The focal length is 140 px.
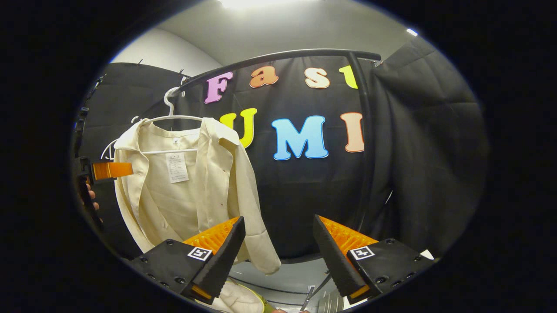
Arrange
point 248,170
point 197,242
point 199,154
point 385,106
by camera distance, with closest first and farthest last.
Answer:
1. point 197,242
2. point 199,154
3. point 248,170
4. point 385,106

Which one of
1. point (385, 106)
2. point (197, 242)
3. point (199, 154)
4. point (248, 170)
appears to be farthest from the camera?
point (385, 106)

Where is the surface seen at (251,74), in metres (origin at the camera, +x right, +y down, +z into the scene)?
(-0.222, -0.745, 0.873)

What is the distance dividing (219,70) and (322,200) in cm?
91.6

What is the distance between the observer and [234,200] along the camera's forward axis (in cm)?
31.9

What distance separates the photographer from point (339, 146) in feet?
2.73

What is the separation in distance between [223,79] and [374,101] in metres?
1.23

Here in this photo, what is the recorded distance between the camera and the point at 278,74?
2.791 ft

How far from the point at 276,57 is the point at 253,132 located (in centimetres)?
71.2

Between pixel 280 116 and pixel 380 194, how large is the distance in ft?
3.17

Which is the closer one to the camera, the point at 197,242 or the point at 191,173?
the point at 197,242

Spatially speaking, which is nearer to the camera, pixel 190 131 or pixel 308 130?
pixel 190 131

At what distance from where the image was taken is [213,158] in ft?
0.93

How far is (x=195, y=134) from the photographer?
1.011ft

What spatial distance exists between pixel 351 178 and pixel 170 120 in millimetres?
1478

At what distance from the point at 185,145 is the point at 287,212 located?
77.3 centimetres

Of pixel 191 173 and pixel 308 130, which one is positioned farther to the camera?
pixel 308 130

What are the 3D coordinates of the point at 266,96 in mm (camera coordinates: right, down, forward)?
(-89, -492, 863)

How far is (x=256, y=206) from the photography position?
352mm

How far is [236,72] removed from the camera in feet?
2.90

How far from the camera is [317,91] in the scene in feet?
2.73

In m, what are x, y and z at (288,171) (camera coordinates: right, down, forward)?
(0.054, 0.086, 0.855)

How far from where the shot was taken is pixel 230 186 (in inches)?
12.34
